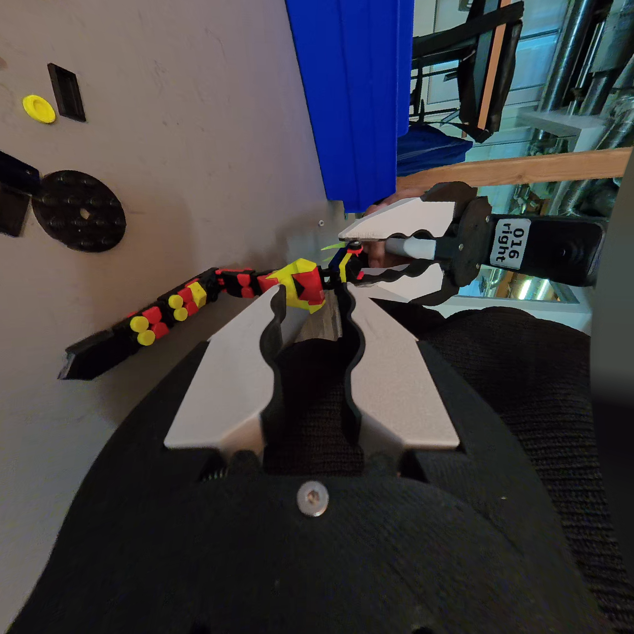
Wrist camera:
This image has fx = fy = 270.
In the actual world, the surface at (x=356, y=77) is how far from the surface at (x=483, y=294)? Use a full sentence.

The distance from the surface at (x=356, y=77) to the surface at (x=483, y=294) is 5098 mm.

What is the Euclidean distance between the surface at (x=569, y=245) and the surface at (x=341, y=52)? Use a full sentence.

The distance of the surface at (x=569, y=245) from the surface at (x=341, y=52) is about 268 mm.

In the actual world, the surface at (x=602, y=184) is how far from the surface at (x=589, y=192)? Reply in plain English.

Straight-line distance, the surface at (x=602, y=184) to the surface at (x=589, y=192): 121 mm.

